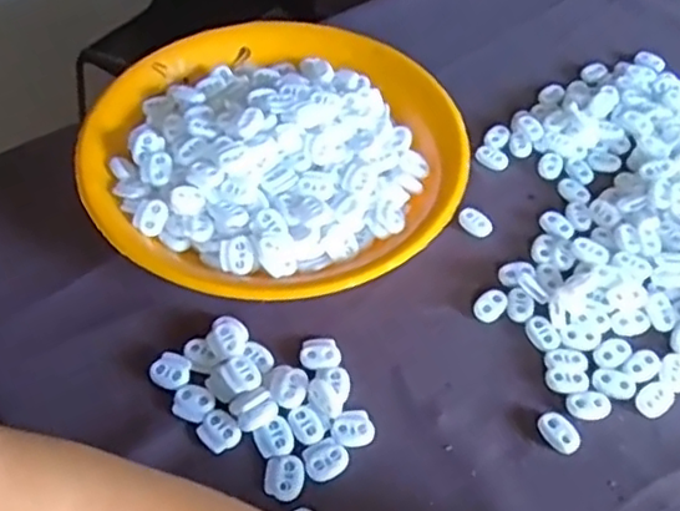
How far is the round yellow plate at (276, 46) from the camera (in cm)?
48.5
